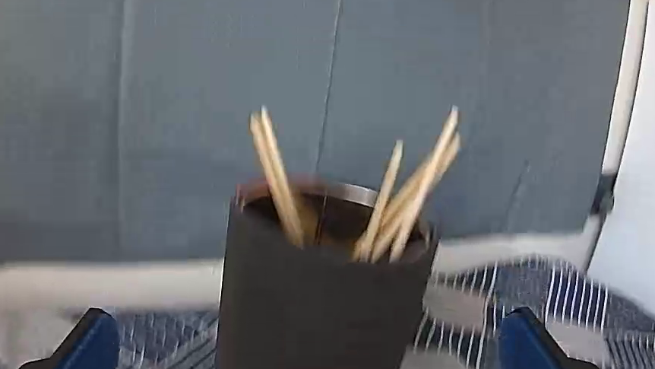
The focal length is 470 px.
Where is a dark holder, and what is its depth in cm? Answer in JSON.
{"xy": [318, 329], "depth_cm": 19.7}
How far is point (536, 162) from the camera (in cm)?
64.8
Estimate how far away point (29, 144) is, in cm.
36.0
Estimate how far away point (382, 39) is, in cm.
47.0
